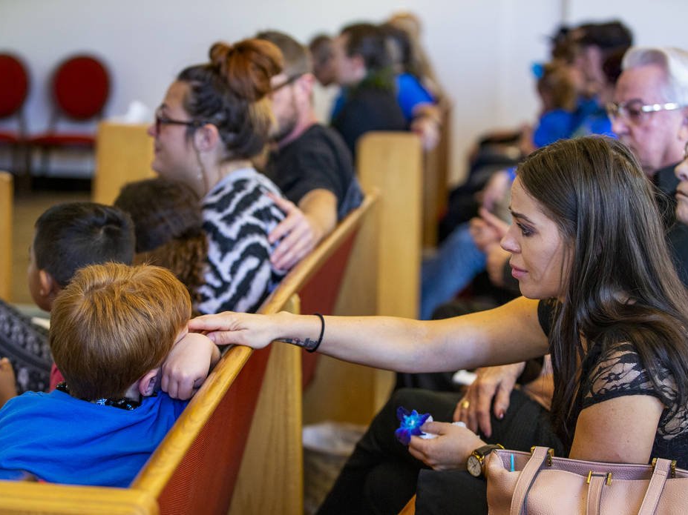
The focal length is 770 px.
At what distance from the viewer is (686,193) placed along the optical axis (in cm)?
165

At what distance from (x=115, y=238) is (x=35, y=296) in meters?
0.22

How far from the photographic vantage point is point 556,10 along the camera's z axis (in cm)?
729

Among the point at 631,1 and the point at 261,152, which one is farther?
the point at 631,1

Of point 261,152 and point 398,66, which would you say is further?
point 398,66

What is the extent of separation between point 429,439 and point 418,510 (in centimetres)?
18

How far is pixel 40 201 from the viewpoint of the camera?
7033mm

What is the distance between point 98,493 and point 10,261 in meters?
2.14

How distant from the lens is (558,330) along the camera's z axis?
133 centimetres

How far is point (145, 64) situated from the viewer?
7.55 metres

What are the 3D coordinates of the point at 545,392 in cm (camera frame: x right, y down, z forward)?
(46, 31, 173)

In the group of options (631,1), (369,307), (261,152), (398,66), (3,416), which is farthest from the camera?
(631,1)

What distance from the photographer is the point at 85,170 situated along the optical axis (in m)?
7.63

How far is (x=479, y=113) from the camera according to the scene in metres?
7.68

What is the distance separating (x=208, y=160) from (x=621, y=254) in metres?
1.18

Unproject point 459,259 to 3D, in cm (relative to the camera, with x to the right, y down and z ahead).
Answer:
(59, 1, 393)

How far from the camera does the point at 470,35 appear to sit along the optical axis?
7.51 m

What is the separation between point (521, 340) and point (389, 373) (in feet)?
6.25

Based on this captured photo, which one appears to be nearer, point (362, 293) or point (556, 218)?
point (556, 218)

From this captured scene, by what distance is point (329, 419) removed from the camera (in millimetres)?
2942

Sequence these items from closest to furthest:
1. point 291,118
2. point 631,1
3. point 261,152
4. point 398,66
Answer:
point 261,152 < point 291,118 < point 398,66 < point 631,1

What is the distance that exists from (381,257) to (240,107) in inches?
61.7

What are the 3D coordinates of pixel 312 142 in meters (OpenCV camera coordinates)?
(-0.11, -0.39, 2.64)
